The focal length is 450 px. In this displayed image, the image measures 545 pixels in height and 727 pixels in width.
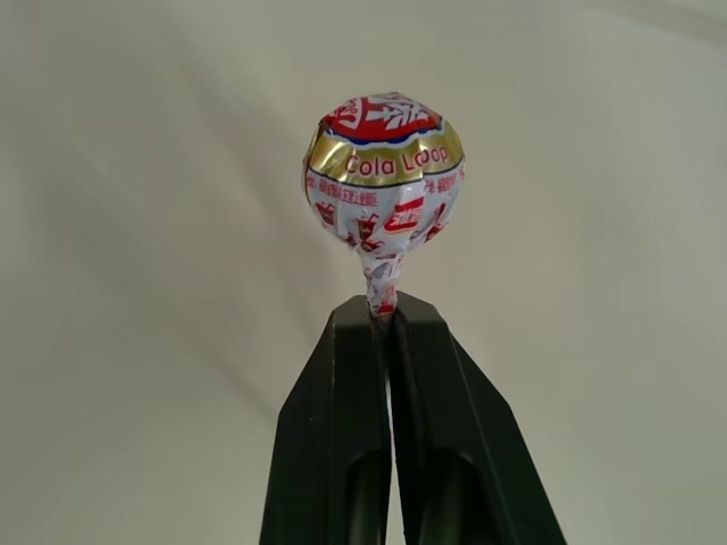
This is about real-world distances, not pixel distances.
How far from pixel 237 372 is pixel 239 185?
0.171 feet

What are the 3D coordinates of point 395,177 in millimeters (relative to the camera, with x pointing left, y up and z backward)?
(-6, 15, -73)

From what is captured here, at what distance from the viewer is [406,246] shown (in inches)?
3.10

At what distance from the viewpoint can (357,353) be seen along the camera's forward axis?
0.073 metres

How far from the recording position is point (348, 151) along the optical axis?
74 mm

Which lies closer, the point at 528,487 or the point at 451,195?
the point at 528,487

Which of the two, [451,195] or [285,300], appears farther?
[285,300]

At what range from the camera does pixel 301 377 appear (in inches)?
2.74

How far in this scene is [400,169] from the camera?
73 millimetres

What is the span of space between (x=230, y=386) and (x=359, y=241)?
0.060 meters

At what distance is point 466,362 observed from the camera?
7.2 centimetres

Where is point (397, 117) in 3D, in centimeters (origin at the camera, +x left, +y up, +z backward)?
(-0.7, 2.6, -7.6)

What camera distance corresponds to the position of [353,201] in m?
0.074

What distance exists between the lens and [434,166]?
7.5 cm

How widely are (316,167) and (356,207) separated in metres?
0.010

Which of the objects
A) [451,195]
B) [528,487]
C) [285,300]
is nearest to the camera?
[528,487]

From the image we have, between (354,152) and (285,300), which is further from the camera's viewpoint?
(285,300)

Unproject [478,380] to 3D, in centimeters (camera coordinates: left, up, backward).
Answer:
(-1.9, -1.7, -6.9)

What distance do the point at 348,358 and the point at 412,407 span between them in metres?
0.013

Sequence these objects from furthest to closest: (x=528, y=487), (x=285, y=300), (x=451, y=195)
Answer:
(x=285, y=300) → (x=451, y=195) → (x=528, y=487)

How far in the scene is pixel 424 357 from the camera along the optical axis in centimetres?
7.2
